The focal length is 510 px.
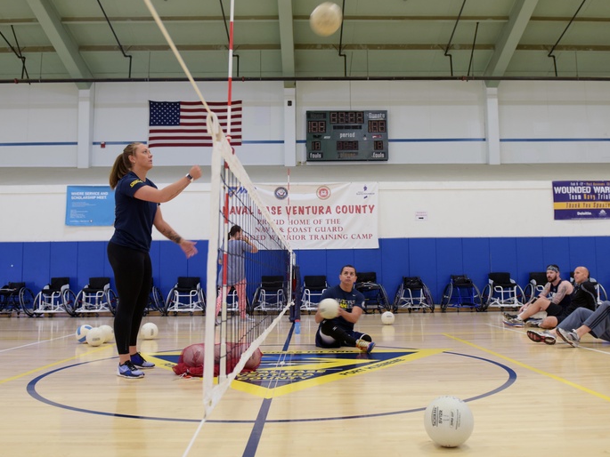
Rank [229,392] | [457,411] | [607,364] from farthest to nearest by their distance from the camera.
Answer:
1. [607,364]
2. [229,392]
3. [457,411]

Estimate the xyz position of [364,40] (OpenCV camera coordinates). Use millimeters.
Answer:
(1649, -5186, 13906)

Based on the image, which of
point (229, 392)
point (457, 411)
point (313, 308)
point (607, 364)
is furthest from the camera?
point (313, 308)

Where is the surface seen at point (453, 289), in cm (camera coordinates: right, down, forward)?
(400, 163, 1363)

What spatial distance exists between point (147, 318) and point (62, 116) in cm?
656

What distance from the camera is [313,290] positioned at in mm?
13198

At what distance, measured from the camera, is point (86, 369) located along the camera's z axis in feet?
17.2

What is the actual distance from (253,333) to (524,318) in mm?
5131

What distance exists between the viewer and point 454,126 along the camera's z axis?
14332 mm

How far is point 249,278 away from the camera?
10113 mm

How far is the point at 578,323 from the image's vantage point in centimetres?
657

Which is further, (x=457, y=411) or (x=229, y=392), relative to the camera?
(x=229, y=392)

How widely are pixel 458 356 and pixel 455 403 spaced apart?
318cm

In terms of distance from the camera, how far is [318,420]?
322 centimetres

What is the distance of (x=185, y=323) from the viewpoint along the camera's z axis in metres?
11.0

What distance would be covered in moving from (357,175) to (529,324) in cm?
659

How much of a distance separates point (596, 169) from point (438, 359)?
11.4 m

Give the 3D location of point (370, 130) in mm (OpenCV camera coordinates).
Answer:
(1785, -2695, 13867)

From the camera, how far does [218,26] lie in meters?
13.5

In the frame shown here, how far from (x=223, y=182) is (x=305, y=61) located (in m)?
12.1

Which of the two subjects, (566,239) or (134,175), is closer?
(134,175)

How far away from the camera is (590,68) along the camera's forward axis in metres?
14.6
